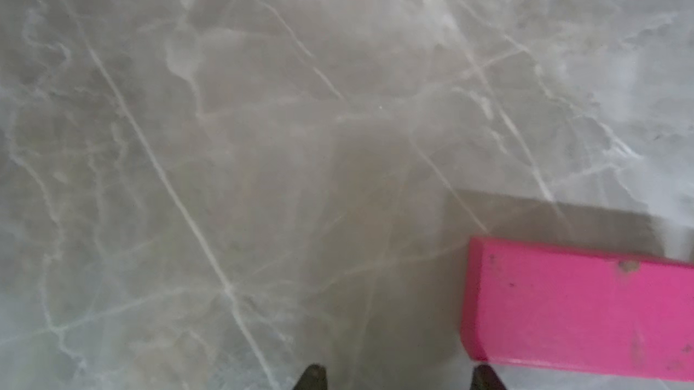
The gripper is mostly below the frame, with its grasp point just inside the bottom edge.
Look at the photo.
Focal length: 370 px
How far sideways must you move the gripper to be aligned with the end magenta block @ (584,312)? Right: 0.048 metres
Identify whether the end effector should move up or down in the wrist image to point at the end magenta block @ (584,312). Up
